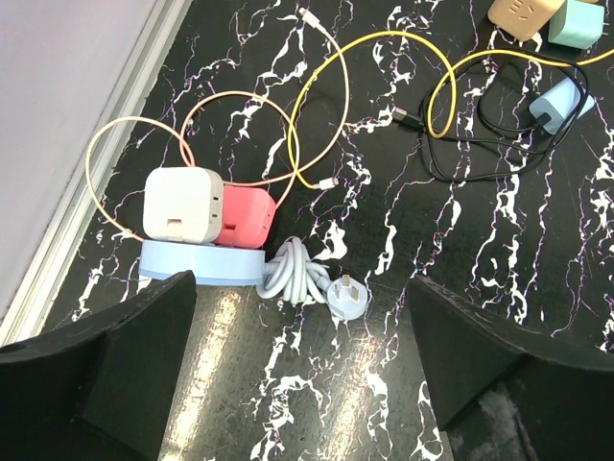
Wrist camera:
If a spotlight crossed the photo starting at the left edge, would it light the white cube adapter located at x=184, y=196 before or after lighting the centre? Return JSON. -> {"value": "before"}
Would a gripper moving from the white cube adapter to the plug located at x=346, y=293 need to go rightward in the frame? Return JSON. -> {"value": "yes"}
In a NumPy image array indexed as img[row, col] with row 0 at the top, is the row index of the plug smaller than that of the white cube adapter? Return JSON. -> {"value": "no"}
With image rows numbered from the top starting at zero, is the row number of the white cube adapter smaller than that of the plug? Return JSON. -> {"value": "yes"}
